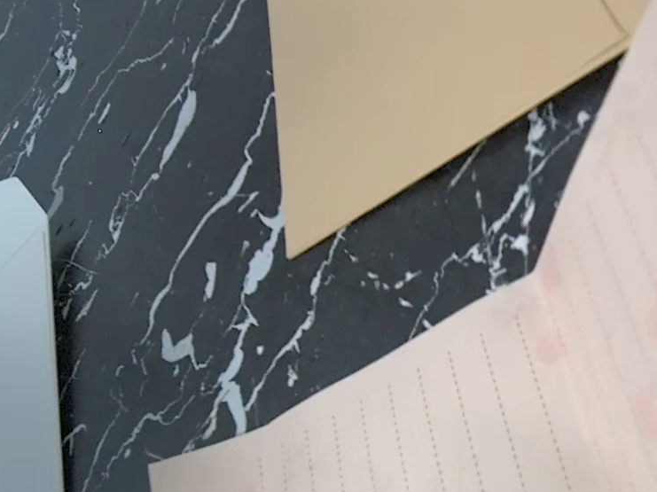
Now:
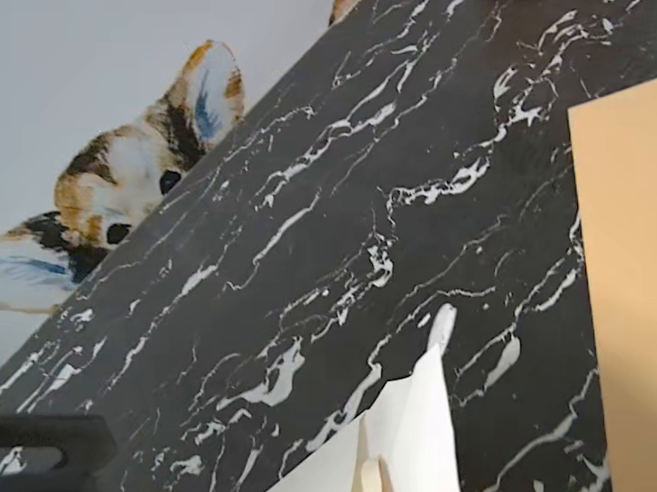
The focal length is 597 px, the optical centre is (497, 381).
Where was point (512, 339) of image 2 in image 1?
[189, 94]
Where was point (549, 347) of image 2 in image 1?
[225, 87]
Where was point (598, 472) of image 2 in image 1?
[272, 223]
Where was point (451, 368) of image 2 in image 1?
[127, 158]
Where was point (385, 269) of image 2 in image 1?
[70, 70]
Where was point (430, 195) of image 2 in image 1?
out of view
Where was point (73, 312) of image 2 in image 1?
out of view
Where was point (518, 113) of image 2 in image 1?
out of view
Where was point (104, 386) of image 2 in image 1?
out of view
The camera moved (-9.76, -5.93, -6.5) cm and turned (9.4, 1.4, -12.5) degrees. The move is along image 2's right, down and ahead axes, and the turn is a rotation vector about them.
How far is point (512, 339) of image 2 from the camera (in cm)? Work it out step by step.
In image 1: (189, 94)
Lens distortion: small, but non-square pixels can throw off triangulation
Estimated depth: about 27.7 cm
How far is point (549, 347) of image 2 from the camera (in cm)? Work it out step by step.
In image 1: (225, 87)
Lens distortion: small, but non-square pixels can throw off triangulation
Estimated depth: about 26.8 cm
